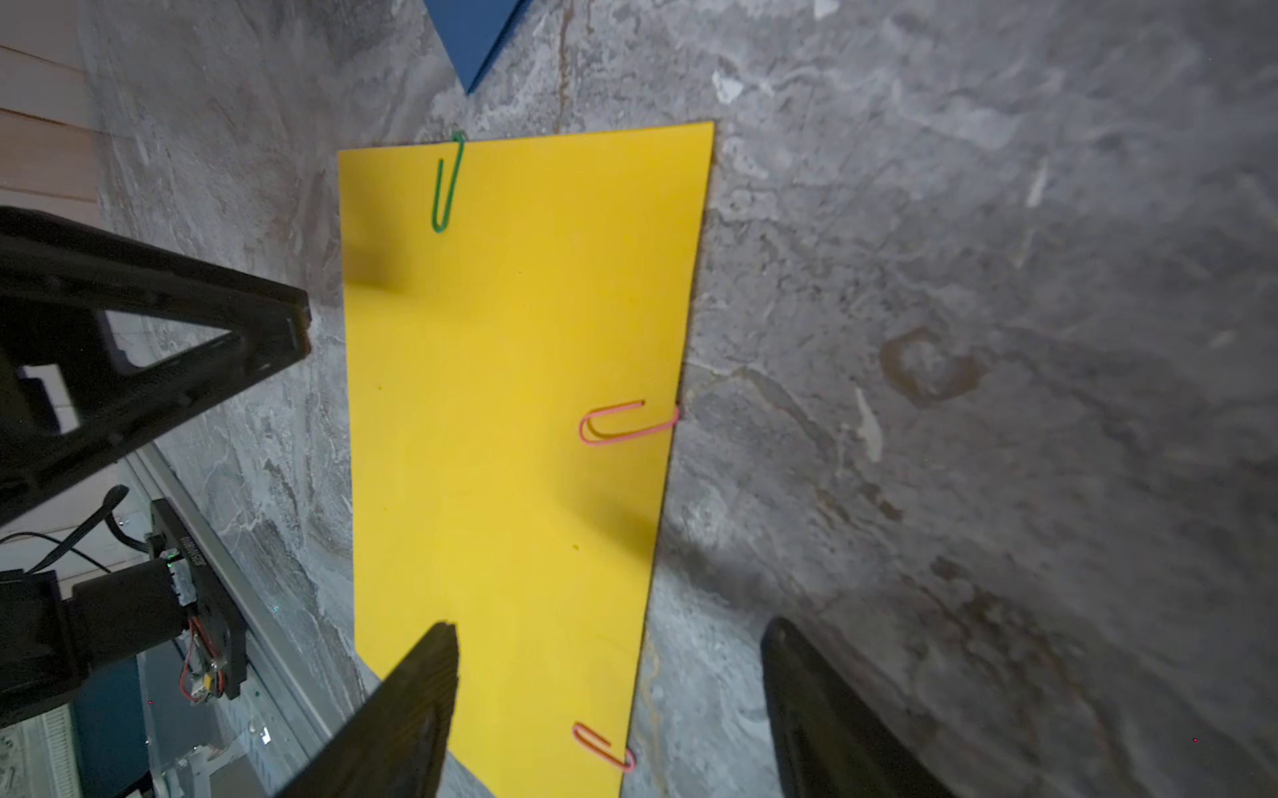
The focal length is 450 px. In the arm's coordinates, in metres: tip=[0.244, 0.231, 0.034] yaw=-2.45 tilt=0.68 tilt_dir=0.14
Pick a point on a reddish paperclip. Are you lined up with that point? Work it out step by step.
Reddish paperclip: pixel (596, 741)
Going straight down, the gripper lands at: (671, 592)
Gap right in the image ≈ -0.024 m
Gap up in the image ≈ -0.054 m
Image right, in the arm's axes = (cos(yaw), sin(yaw)) = (cos(-2.45), sin(-2.45)) = (-0.770, -0.638)
Image up, in the arm's axes = (-sin(yaw), cos(yaw)) = (0.638, -0.770)
Move = gap right × image right + gap up × image up = -0.024 × (-0.770, -0.638) + (-0.054) × (0.638, -0.770) = (-0.016, 0.057) m
Target = tip + move = (0.244, 0.231) + (-0.016, 0.057) = (0.228, 0.288) m
Distance to move = √((-0.016)² + 0.057²) = 0.059 m
Lined up (within 0.02 m)? 0.059 ≥ 0.02, so no
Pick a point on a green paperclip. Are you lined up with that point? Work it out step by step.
Green paperclip: pixel (459, 137)
Going straight down, the gripper lands at: (671, 592)
Gap right in the image ≈ -0.074 m
Gap up in the image ≈ 0.117 m
Image right, in the arm's axes = (cos(yaw), sin(yaw)) = (cos(-2.45), sin(-2.45)) = (-0.770, -0.638)
Image up, in the arm's axes = (-sin(yaw), cos(yaw)) = (0.638, -0.770)
Move = gap right × image right + gap up × image up = -0.074 × (-0.770, -0.638) + 0.117 × (0.638, -0.770) = (0.132, -0.043) m
Target = tip + move = (0.244, 0.231) + (0.132, -0.043) = (0.376, 0.188) m
Distance to move = √(0.132² + (-0.043)²) = 0.139 m
Lined up (within 0.02 m)? 0.139 ≥ 0.02, so no
